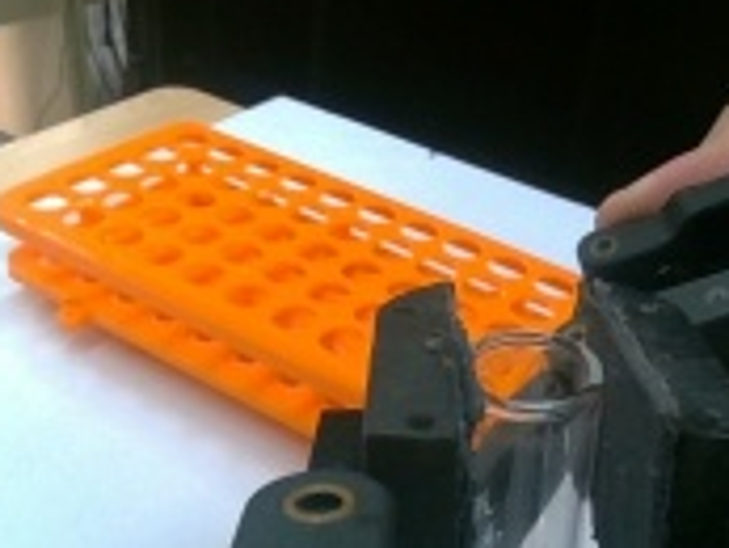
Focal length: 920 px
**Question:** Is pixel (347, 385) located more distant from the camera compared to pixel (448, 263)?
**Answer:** no

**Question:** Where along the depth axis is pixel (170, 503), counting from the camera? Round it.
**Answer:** around 33 cm

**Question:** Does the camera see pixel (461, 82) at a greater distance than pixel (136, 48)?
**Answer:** no

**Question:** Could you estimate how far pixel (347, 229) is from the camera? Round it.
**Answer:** around 41 cm

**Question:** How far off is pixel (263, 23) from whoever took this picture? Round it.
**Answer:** around 148 cm

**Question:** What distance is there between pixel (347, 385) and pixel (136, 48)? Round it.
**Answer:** around 129 cm

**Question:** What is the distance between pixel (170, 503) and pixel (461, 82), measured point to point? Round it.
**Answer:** around 105 cm

